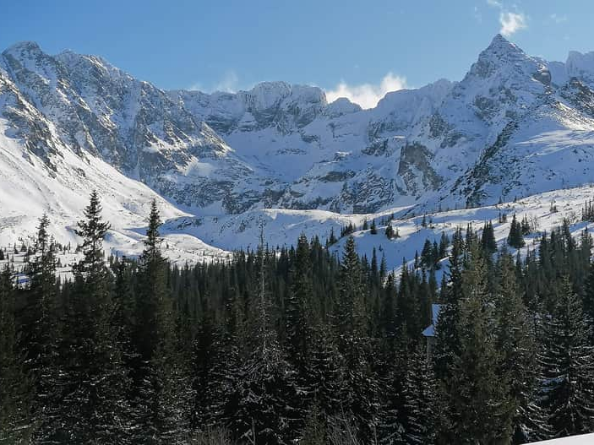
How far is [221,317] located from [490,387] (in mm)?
39335

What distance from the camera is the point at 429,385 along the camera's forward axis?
3967 cm

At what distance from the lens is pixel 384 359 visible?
52676 millimetres

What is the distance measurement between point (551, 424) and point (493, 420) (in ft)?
40.9

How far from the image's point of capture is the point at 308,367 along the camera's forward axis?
45.3 meters

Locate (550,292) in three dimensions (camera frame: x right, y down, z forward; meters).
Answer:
(32.23, 8.93, 66.32)

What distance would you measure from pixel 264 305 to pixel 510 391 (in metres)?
18.6

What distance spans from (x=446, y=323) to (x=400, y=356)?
9454 mm

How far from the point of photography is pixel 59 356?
37.3 m

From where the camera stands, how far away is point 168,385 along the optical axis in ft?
121

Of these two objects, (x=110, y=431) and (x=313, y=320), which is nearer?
(x=110, y=431)

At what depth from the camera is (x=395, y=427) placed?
4518 cm

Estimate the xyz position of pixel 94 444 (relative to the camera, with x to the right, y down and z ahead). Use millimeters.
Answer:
(-13105, 14396, 35022)

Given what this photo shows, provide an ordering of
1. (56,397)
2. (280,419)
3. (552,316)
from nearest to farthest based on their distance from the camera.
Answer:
(56,397) < (280,419) < (552,316)

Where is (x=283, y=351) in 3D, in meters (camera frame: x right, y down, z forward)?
(-1.13, 11.03, 45.43)

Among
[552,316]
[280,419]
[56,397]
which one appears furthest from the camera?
[552,316]

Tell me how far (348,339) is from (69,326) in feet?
74.2

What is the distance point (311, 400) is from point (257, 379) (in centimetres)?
520

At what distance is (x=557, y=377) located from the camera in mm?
37947

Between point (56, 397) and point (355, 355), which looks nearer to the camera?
point (56, 397)

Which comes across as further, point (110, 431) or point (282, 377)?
point (282, 377)

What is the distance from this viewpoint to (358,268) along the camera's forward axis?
5359cm

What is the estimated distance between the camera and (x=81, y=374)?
3550 centimetres
